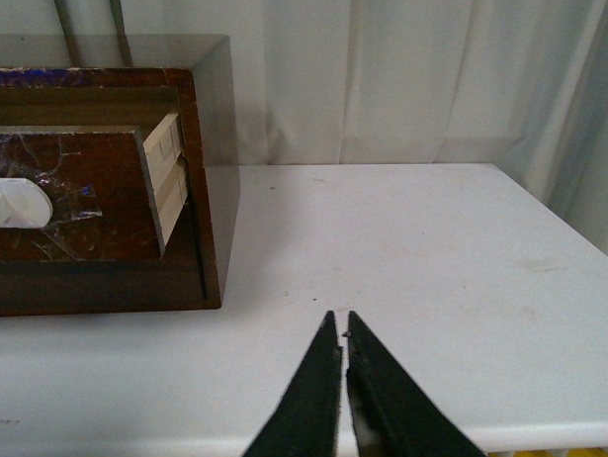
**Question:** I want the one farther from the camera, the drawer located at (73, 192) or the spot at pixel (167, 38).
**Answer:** The spot at pixel (167, 38)

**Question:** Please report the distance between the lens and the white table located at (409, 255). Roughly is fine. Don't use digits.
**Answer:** Forty-six centimetres

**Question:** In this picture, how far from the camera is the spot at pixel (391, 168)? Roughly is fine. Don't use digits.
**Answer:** Sixty-seven centimetres

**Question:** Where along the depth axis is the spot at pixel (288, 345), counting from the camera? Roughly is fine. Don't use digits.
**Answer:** Thirty-four centimetres

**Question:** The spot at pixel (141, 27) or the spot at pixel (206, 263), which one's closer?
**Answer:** The spot at pixel (206, 263)

